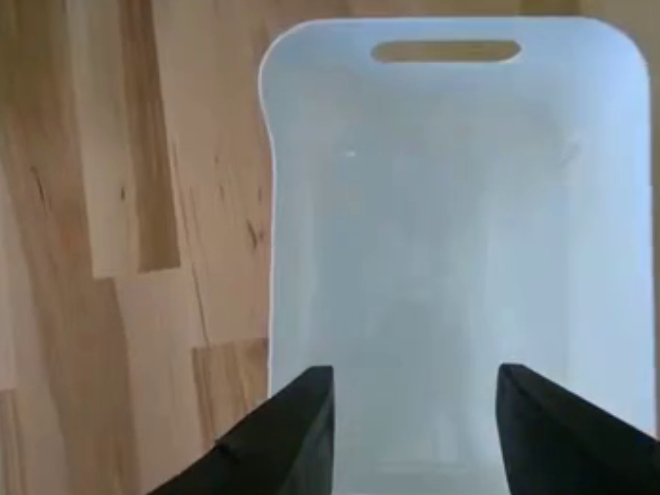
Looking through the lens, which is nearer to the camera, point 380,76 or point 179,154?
point 380,76

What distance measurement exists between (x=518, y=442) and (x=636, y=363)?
0.475ft

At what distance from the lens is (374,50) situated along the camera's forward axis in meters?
0.261

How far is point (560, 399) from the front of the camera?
8.7 centimetres

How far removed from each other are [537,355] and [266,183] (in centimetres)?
15.9

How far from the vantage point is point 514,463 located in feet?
0.301

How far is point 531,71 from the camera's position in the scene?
26.0cm

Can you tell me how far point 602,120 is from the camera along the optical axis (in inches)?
10.27

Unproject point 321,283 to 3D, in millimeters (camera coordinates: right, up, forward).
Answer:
(-4, -18, 304)

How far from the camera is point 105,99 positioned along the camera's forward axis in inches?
12.97

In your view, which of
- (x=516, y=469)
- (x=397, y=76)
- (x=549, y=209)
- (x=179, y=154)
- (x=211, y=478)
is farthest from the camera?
(x=179, y=154)

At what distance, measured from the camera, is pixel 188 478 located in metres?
0.066

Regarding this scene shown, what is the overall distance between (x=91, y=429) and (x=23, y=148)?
0.488 ft

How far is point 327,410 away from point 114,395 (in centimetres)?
24.9

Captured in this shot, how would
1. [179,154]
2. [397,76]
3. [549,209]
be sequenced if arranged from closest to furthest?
[397,76]
[549,209]
[179,154]

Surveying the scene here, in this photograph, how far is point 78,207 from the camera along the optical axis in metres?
0.323

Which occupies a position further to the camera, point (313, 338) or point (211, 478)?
point (313, 338)

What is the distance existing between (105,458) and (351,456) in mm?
123

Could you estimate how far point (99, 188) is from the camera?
1.060 feet

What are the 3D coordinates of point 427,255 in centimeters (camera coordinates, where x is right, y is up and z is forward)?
(4.8, -0.4, 29.9)

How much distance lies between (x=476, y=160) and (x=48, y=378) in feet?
0.787

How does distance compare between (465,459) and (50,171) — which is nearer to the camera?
(465,459)

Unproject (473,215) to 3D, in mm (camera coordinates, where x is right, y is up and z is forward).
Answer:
(70, 16, 299)
